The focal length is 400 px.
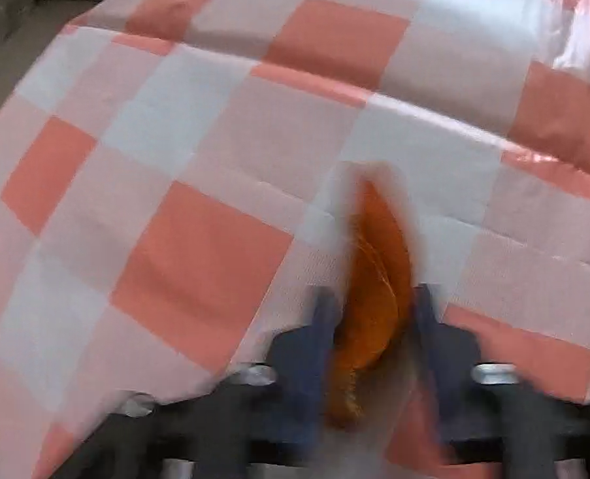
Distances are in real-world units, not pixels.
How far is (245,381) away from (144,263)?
0.274 feet

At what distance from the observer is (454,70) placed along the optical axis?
0.149 m

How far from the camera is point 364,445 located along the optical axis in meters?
0.112

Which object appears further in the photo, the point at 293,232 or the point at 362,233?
the point at 293,232

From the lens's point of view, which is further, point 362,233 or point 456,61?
point 456,61

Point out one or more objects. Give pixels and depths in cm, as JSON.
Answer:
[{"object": "orange wrapper", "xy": [377, 271], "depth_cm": 11.3}]

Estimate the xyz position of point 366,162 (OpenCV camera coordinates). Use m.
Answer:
(0.026, -0.028, 0.145)

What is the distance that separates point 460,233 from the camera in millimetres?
129

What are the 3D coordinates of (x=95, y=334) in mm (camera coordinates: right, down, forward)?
(-80, 38, 143)

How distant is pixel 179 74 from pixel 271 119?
2.47 inches

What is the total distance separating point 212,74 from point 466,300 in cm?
14.8

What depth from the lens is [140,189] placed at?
0.531 feet

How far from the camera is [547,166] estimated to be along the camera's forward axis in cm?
12.9

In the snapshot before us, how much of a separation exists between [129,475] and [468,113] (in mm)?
159

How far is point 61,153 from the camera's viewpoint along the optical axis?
0.599 ft

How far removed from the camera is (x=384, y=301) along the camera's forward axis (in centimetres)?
11.1

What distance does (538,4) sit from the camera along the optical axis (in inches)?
6.13

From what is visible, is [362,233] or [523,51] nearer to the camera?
[362,233]
